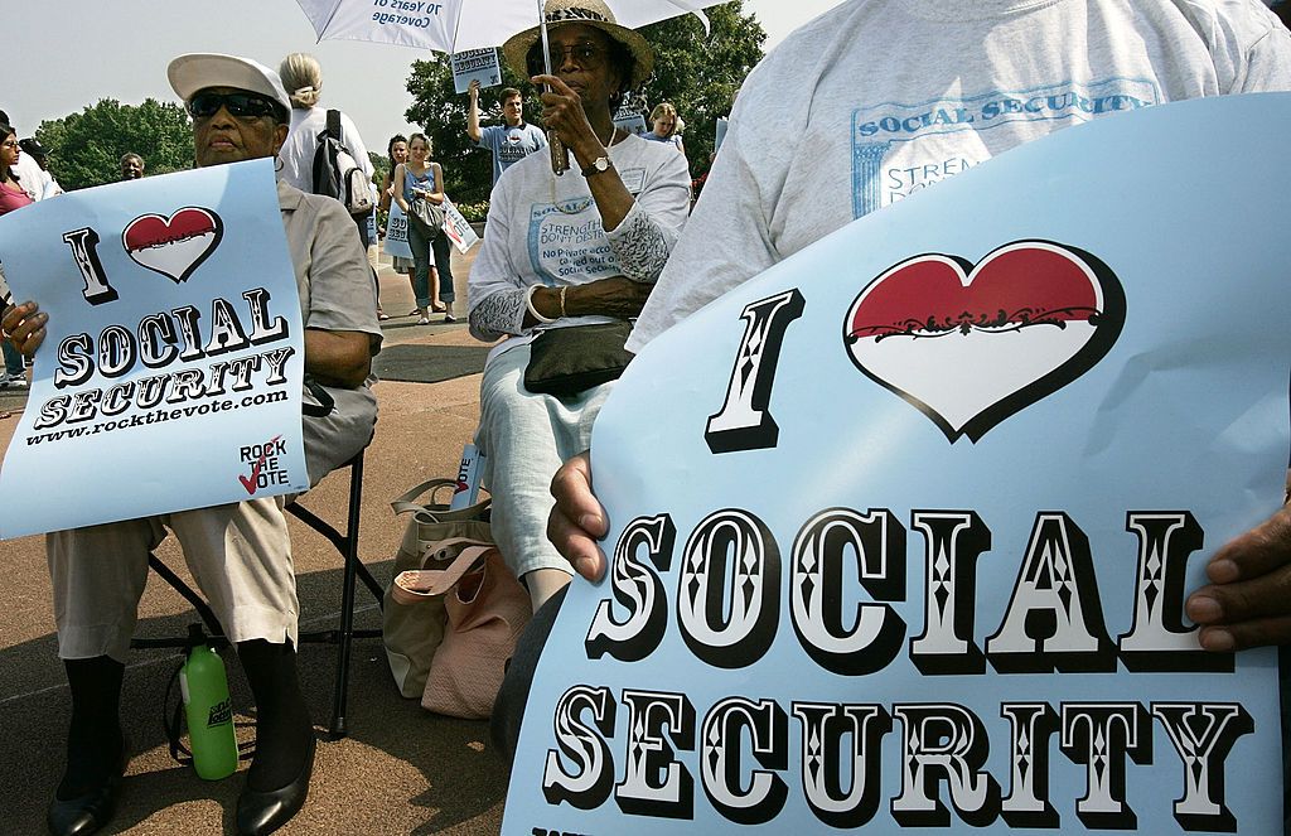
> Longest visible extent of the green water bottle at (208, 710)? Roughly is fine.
0.3 m end to end.
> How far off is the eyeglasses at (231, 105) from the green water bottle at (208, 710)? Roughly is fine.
It's about 1.1 m.
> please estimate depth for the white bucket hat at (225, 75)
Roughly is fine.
Looks like 3.1 m.
